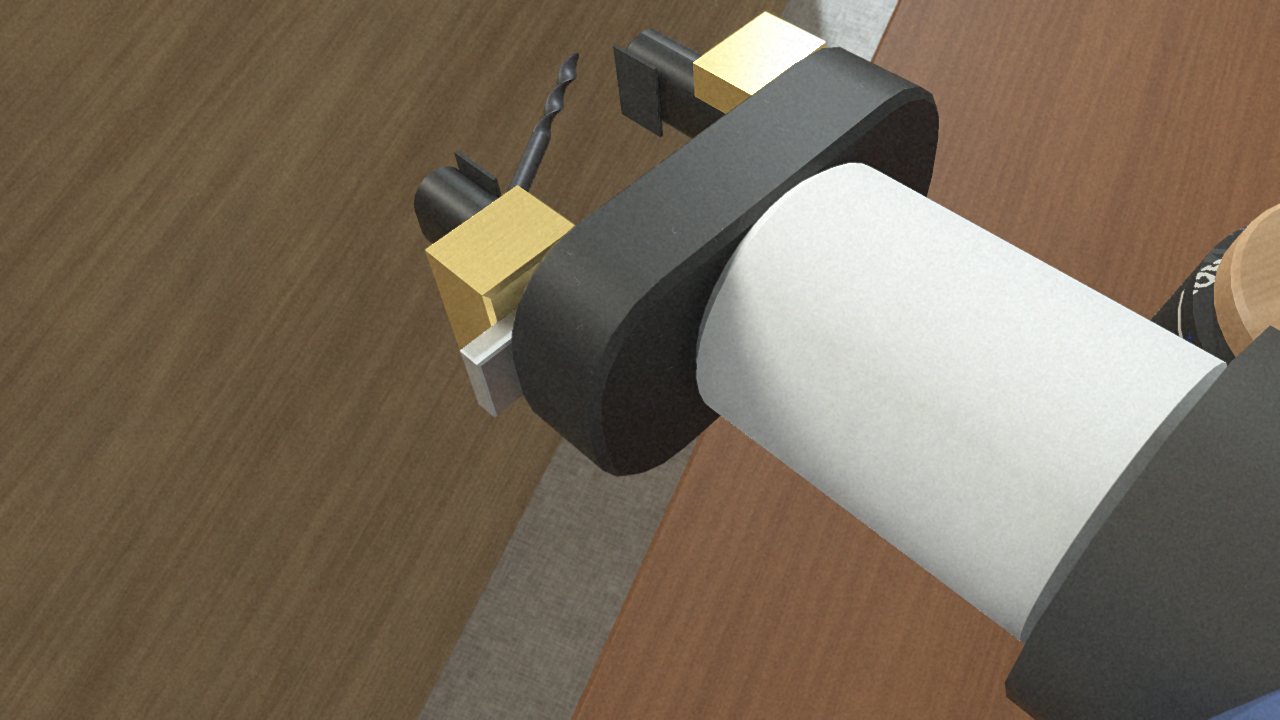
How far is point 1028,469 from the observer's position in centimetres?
16.5

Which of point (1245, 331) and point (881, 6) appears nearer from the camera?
point (1245, 331)

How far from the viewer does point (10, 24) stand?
355 millimetres

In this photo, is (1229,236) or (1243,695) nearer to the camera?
(1243,695)

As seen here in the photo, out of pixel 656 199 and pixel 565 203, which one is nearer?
pixel 656 199

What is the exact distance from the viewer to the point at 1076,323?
174 millimetres

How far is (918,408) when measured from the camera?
0.175 m

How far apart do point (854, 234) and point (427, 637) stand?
1.006 meters

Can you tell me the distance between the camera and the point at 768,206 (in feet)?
0.655

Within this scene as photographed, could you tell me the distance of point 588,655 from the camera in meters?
1.235

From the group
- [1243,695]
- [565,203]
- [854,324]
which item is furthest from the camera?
[565,203]

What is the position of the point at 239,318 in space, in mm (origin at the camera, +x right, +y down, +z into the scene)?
(-202, -21, 552)

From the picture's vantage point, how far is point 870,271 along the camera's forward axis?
185mm

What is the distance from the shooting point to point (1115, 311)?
0.178 metres

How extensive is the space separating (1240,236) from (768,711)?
22.3cm

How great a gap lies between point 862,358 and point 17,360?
1.183 ft

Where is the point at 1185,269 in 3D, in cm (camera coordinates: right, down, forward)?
(23.5, -3.9, 47.3)

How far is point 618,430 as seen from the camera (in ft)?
0.669

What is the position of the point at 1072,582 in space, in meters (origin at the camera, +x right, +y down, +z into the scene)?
(0.061, 0.031, 0.154)

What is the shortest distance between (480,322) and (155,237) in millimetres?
308

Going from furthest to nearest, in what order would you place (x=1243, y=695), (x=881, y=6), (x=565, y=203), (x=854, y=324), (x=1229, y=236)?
(x=881, y=6)
(x=565, y=203)
(x=1229, y=236)
(x=854, y=324)
(x=1243, y=695)

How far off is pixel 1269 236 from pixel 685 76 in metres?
0.214

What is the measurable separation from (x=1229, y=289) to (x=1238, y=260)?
0.033ft
